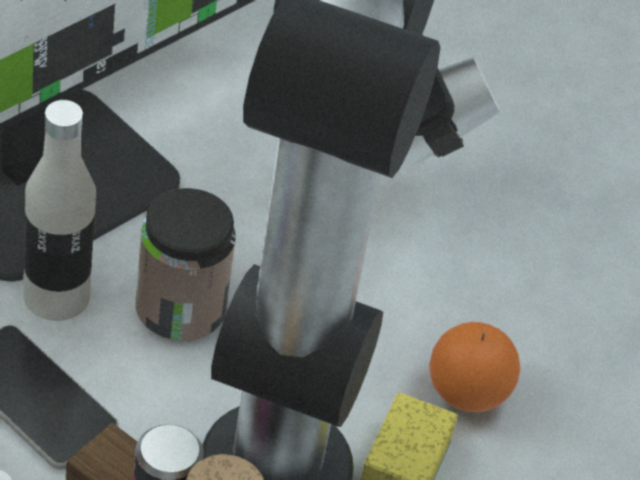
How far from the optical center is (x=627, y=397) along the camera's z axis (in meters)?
1.883

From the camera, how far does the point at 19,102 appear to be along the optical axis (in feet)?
6.091

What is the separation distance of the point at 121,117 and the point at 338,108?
0.700 m

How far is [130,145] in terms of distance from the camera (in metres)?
2.008

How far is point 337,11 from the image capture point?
140.9cm

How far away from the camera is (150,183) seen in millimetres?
1977

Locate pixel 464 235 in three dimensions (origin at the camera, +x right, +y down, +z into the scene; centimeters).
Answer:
(13.9, -0.4, 199.4)

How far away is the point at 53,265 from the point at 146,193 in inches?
7.30

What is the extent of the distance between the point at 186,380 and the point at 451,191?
0.359m

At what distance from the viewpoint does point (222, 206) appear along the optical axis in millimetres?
1814

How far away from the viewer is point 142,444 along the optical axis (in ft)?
5.306

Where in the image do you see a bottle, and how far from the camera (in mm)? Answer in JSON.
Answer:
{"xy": [59, 221], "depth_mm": 1767}

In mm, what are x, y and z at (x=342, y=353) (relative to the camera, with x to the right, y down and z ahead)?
(17, 86, 1584)

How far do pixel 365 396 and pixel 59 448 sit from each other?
27.8cm

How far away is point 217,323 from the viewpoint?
186.6cm

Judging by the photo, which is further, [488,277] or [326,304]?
[488,277]

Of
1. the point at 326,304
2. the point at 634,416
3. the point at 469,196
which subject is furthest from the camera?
the point at 469,196

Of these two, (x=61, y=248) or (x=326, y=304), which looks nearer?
(x=326, y=304)
